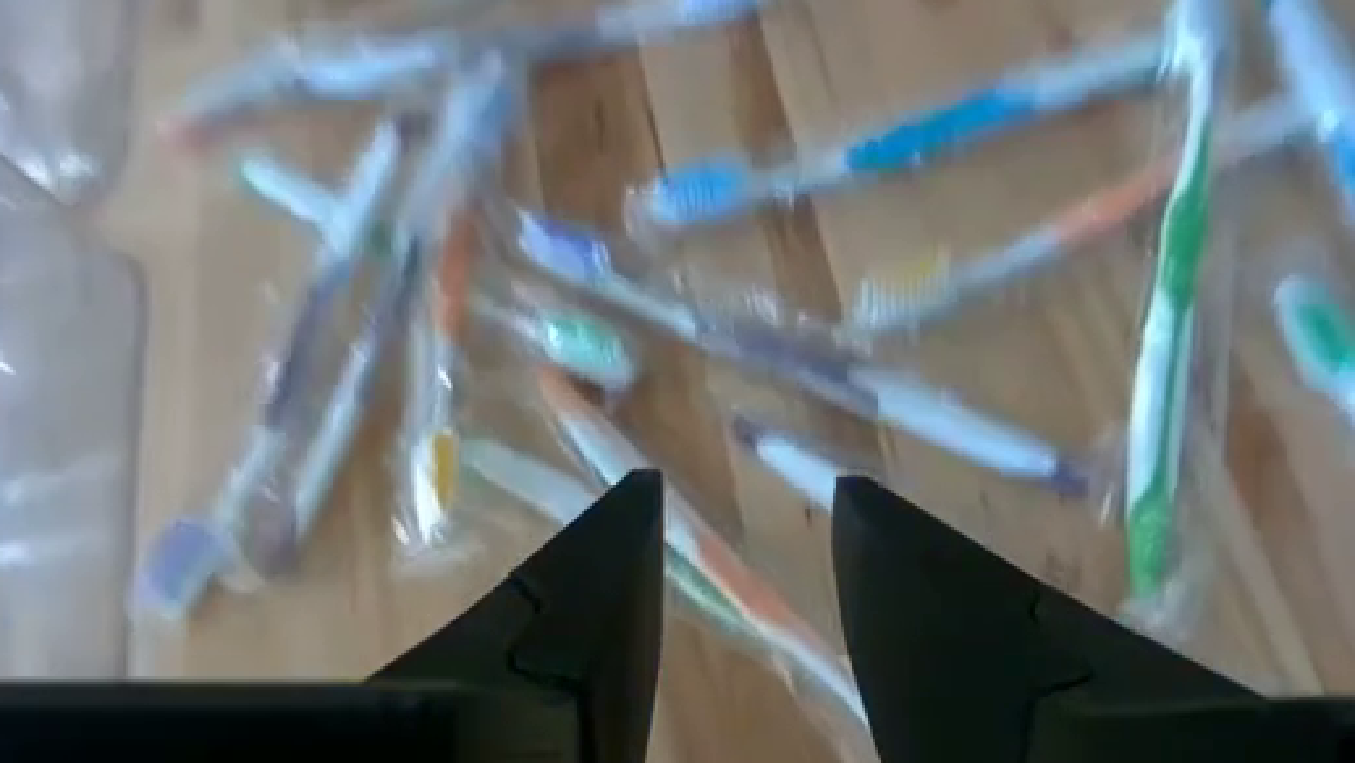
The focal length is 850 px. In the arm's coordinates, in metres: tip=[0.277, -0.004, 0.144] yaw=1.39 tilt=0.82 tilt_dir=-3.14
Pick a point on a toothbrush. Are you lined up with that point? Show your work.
Toothbrush: pixel (1201, 14)
Going straight down, the gripper lands at: (811, 670)
Gap right in the image ≈ 0.140 m
Gap up in the image ≈ 0.193 m
Image right, in the arm's axes = (cos(yaw), sin(yaw)) = (cos(1.39), sin(1.39)) = (0.180, 0.984)
Image up, in the arm's axes = (-sin(yaw), cos(yaw)) = (-0.984, 0.180)
Move = gap right × image right + gap up × image up = 0.140 × (0.180, 0.984) + 0.193 × (-0.984, 0.180) = (-0.165, 0.173) m
Goal = tip + move = (0.277, -0.004) + (-0.165, 0.173) = (0.112, 0.169) m
Length of the move = √((-0.165)² + 0.173²) = 0.239 m
Lined up (within 0.02 m)? 0.239 ≥ 0.02, so no
